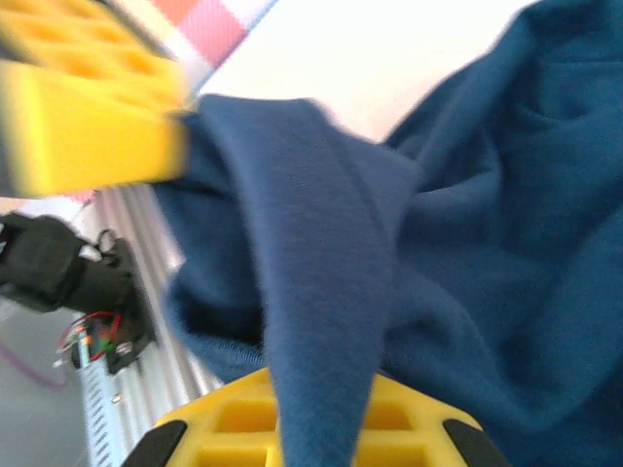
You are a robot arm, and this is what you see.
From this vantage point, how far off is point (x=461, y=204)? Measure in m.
Estimated at 0.215 metres.

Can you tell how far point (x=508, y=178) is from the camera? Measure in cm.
It's roughly 23.7 centimetres from the lens.

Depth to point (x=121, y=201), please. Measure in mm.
It's roughly 605 millimetres from the lens.

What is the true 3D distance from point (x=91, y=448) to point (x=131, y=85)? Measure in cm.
About 41.0 centimetres, straight-line.

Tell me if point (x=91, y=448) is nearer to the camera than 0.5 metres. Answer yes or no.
yes

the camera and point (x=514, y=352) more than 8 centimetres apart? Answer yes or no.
yes

